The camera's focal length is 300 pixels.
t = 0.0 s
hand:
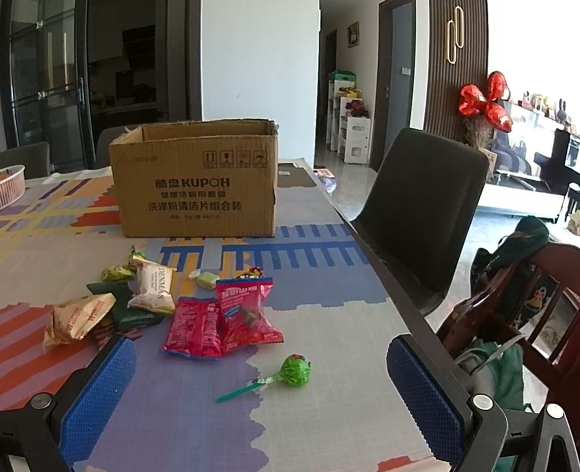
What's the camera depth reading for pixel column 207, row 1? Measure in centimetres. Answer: 116 cm from the camera.
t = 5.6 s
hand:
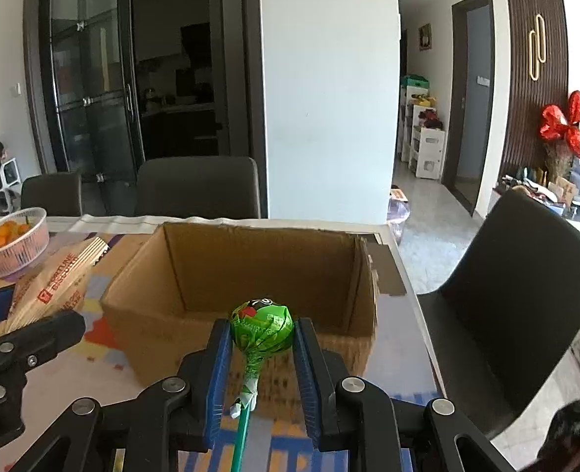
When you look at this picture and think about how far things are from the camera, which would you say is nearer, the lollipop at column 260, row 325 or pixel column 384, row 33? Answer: That's the lollipop at column 260, row 325.
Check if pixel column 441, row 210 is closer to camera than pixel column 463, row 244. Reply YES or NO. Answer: NO
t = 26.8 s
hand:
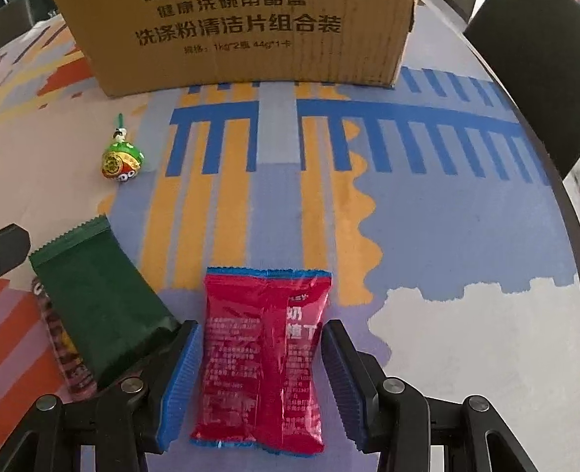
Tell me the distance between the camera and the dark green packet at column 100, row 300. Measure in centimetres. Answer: The dark green packet at column 100, row 300 sits about 12 cm away.
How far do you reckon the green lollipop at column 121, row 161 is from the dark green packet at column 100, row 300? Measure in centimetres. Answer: About 8 cm apart.
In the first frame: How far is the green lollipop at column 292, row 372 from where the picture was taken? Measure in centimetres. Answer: Depth: 22 cm.
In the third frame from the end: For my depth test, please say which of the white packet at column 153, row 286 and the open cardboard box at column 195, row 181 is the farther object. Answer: The farther one is the open cardboard box.
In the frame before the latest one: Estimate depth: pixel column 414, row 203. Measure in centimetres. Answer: Depth: 270 cm.
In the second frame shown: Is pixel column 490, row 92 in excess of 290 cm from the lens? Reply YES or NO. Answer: NO
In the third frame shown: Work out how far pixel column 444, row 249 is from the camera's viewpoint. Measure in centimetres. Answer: The camera is 15 cm from pixel column 444, row 249.
